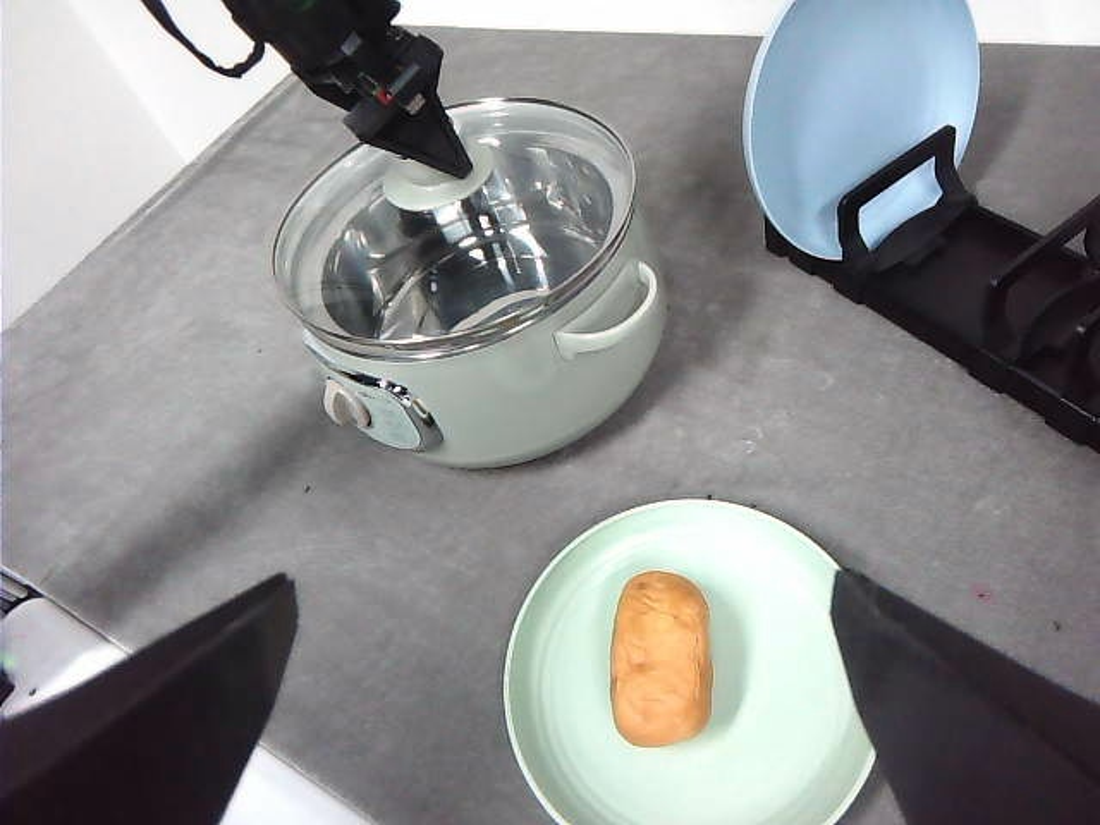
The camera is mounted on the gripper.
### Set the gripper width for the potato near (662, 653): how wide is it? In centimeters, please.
About 5.1 cm.

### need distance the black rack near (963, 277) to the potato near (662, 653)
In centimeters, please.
Best guess: 34.6 cm.

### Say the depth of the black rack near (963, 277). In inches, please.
21.3 in from the camera.

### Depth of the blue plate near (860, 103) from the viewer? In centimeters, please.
Roughly 54.6 cm.

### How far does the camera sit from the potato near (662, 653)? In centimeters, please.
Roughly 39.4 cm from the viewpoint.

